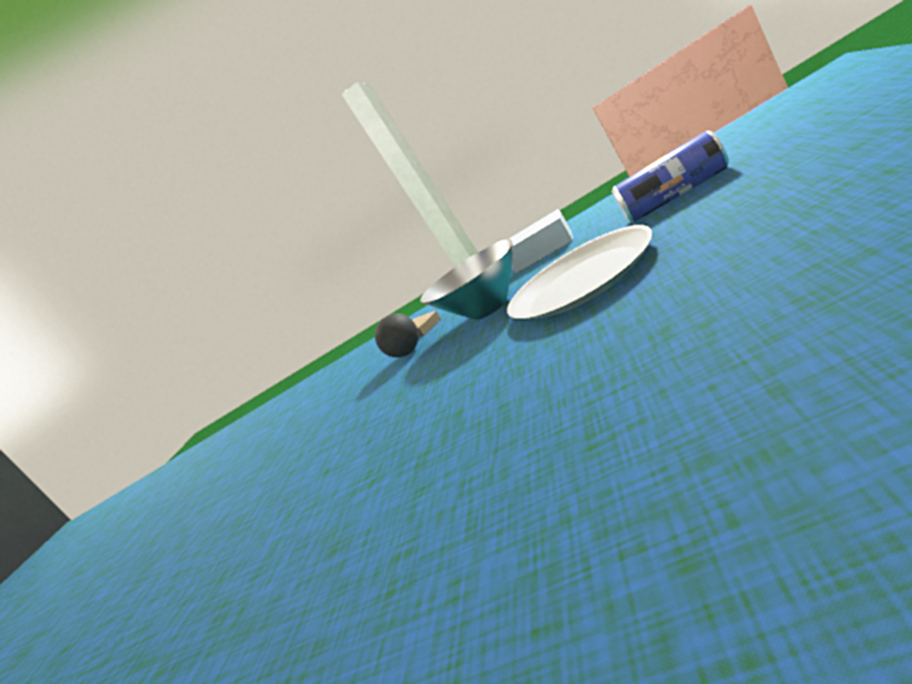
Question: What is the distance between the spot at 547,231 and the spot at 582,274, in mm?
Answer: 191

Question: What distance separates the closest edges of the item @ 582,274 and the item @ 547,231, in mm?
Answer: 117

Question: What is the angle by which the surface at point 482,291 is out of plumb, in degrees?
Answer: 36

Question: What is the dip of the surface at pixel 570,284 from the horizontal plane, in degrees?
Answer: 0

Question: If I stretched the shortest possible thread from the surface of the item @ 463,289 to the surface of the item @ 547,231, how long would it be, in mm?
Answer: 45

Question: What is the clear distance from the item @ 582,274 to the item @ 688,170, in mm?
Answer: 41

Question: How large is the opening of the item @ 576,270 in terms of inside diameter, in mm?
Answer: 175

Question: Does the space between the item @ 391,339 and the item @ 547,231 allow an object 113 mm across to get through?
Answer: Yep

